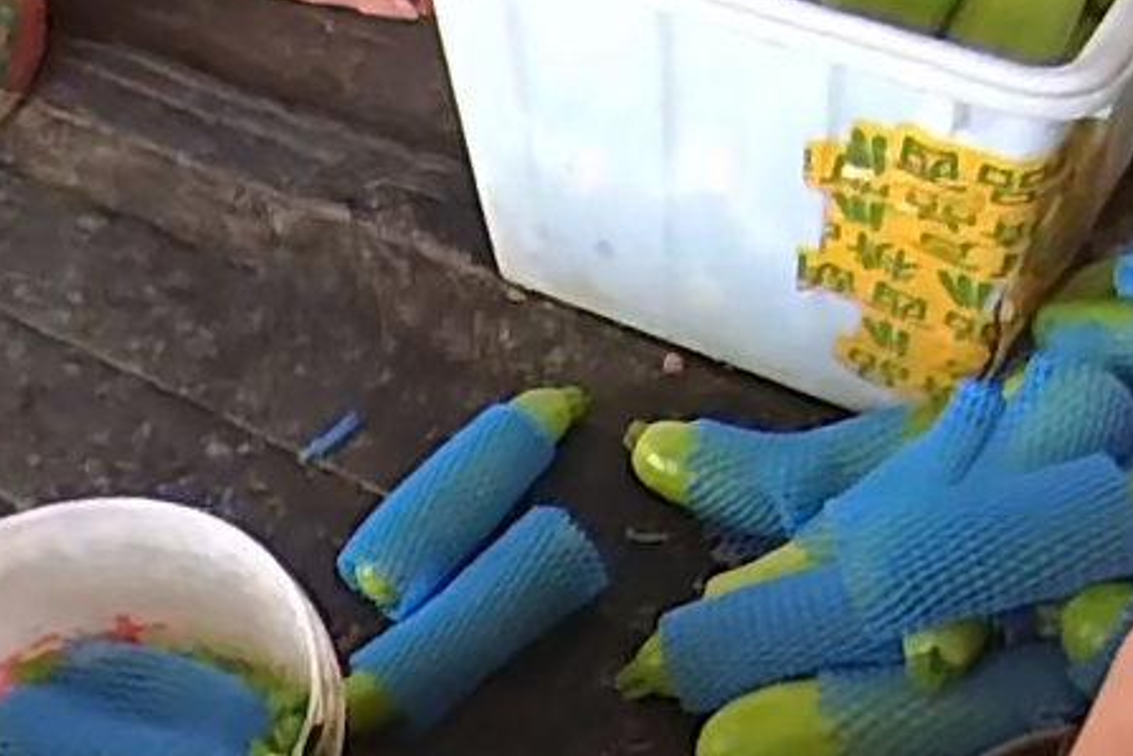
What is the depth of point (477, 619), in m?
0.947
